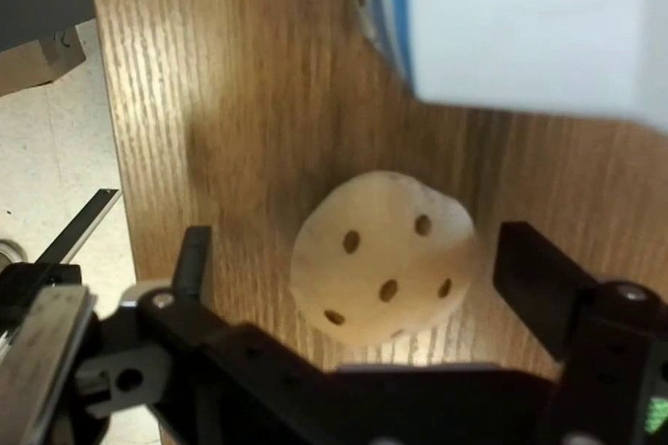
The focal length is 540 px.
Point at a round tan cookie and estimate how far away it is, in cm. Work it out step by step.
Location: (386, 251)
Endpoints: (342, 341), (422, 184)
Apparent size = √((422 − 342)² + (341 − 184)²) = 176 px
Real size ≈ 5.5 cm
Distance = focal length × real size / apparent size = 540 × 5.5 / 176 = 16.9 cm
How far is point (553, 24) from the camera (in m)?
0.069
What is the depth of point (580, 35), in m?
0.067
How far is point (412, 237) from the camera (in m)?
0.163
